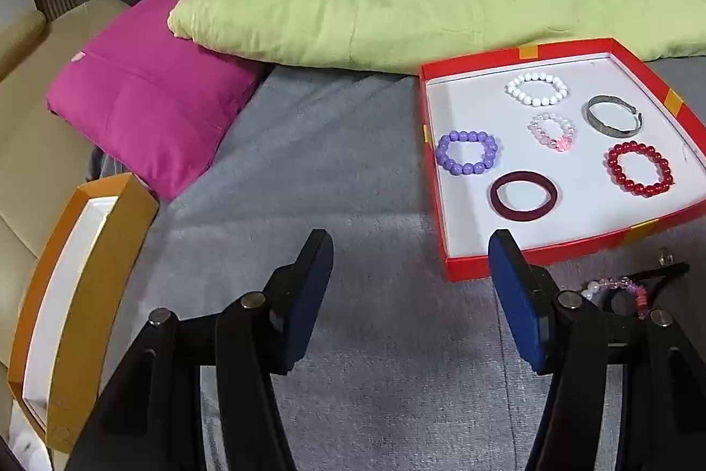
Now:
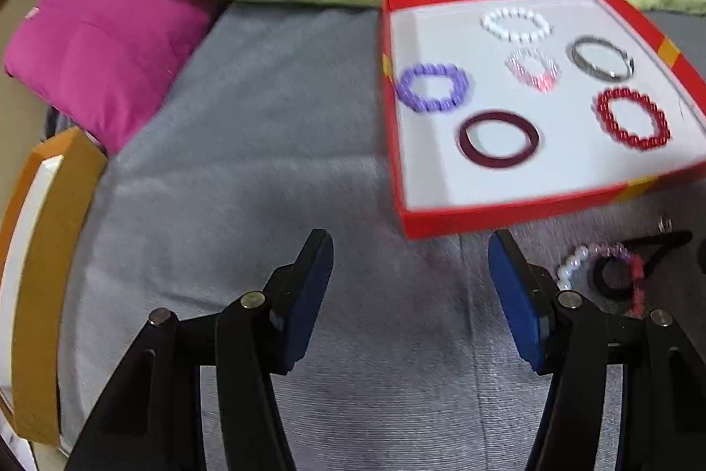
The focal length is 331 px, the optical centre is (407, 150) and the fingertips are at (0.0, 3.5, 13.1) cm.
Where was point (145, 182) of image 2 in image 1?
[202, 229]
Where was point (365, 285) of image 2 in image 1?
[414, 319]
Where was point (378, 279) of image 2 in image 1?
[425, 315]
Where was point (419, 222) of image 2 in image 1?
[458, 267]
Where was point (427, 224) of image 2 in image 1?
[465, 268]
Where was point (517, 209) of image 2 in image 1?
[539, 253]
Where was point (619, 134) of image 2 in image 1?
[626, 184]
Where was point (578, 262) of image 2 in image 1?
[590, 294]
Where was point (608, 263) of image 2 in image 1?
[616, 294]
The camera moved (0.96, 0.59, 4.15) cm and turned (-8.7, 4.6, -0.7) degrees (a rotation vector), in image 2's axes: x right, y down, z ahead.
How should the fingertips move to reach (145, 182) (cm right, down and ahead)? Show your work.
In image 1: (202, 229)
Lens distortion: too large to triangulate
Depth ≈ 23.5 cm
Right of the camera ≈ -24.5 cm
Down from the camera ≈ 3.0 cm
From the fingertips = (right, down, depth) - fingertips = (-24.5, 3.0, 23.5) - (0.0, 3.5, 13.1) = (-24.5, -0.5, 10.4) cm
If I closed now, would that point be between the fingertips? no
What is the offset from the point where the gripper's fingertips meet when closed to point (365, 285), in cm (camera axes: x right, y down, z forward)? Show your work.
In image 1: (414, 319)
Lens distortion: too large to triangulate
Depth ≈ 16.7 cm
Right of the camera ≈ -2.3 cm
Down from the camera ≈ 7.2 cm
From the fingertips = (right, down, depth) - fingertips = (-2.3, 7.2, 16.7) - (0.0, 3.5, 13.1) = (-2.3, 3.7, 3.6) cm
If I closed now, would that point be between the fingertips? no
